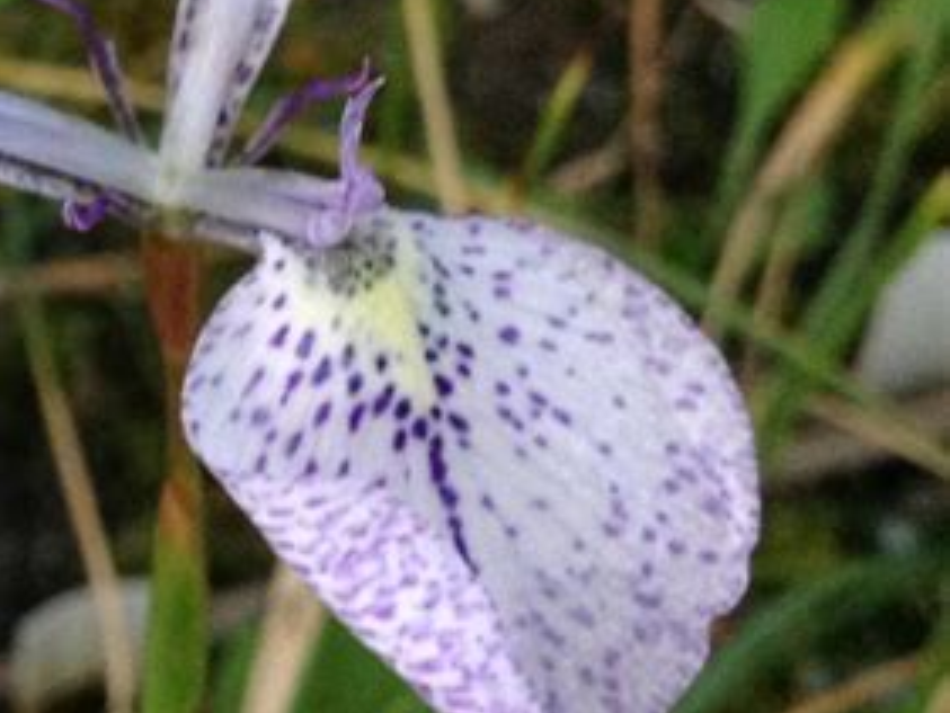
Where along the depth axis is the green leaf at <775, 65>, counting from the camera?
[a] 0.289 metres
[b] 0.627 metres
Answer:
a
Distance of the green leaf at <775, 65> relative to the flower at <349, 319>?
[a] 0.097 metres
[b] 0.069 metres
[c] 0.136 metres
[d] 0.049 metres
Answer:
a
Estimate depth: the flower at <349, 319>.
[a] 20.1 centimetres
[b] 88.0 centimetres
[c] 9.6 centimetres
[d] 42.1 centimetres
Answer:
a
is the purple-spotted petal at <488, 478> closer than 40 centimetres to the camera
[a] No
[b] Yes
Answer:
b
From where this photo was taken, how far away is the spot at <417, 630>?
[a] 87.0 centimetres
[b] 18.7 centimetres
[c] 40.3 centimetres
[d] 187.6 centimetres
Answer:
b
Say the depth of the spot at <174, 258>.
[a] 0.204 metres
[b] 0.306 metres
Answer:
a
